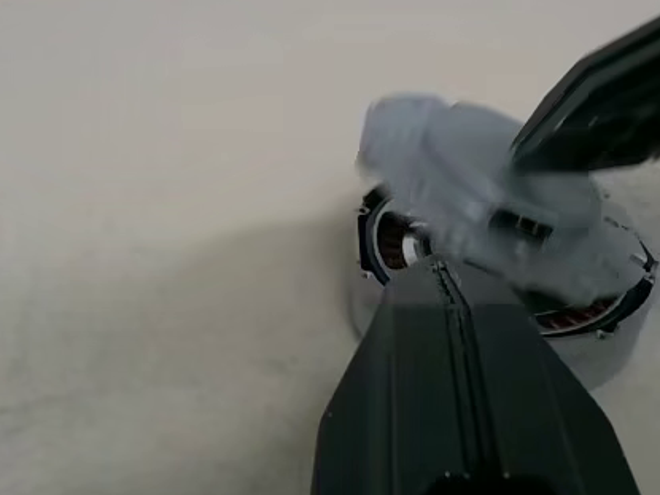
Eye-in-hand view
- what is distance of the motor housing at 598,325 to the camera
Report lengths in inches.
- 5.9 in
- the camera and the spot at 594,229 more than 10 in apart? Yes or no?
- No
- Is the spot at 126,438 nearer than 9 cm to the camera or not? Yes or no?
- No
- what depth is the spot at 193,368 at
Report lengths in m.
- 0.178 m
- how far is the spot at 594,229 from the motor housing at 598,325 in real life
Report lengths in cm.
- 2.4 cm
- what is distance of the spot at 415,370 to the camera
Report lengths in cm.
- 6.6 cm
